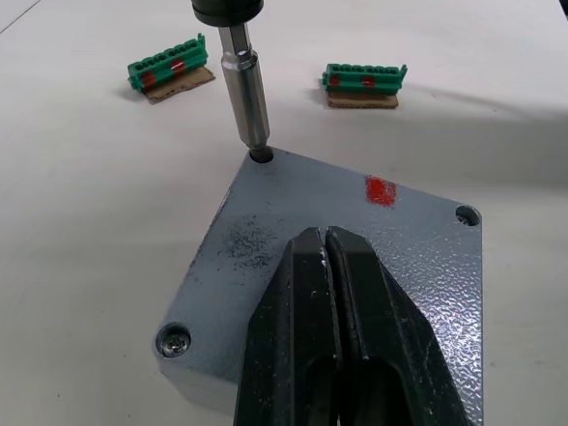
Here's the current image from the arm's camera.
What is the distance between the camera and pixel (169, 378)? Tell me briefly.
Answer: From the lens, pixel (169, 378) is about 9.4 cm away.
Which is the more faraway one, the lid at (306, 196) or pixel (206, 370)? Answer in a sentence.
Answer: Given the lid at (306, 196) and pixel (206, 370), the farther one from the lens is the lid at (306, 196).
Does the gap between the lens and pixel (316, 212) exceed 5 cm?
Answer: Yes
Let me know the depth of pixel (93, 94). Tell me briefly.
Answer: The range from the camera to pixel (93, 94) is 20.9 cm.
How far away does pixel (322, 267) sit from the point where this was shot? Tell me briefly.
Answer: In camera coordinates, pixel (322, 267) has a depth of 8.0 cm.
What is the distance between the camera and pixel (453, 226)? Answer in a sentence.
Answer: The estimated depth of pixel (453, 226) from the camera is 11.0 cm.
